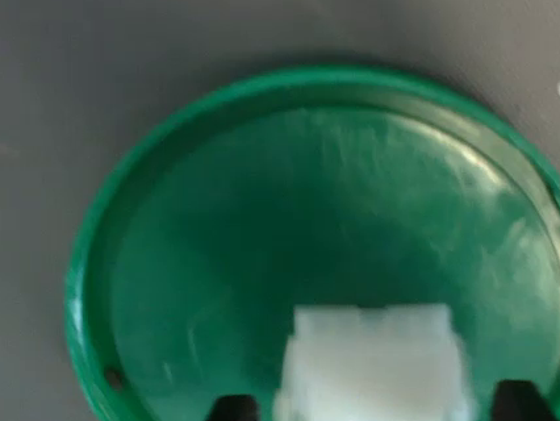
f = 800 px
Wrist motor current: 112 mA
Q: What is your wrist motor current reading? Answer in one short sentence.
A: My wrist motor current is 112 mA.
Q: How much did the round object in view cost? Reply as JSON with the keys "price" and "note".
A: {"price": null, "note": "I can't tell the price from the photo."}
Q: 0.2 m: is the surface at column 3, row 111 farther than that from the camera? (Y/N)
A: N
Q: In this image, is the flat round dark-green plastic lid at column 179, row 245 over 0.3 m away from the camera? (Y/N)
A: N
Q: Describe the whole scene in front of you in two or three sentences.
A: I see a round green object with a raised rim, like a lid or shallow dish, on a plain grey surface. Light reflects off its right side. At the bottom of the view there is a blurry white blocky shape with a dark tip on either side.
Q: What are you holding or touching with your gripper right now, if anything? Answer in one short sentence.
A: A blurry white blocky thing sits between two dark tips at the bottom of my view, but I can't tell whether I'm holding or touching anything.
Q: camera to the surface at column 509, row 375 distance pls
A: 0.133 m
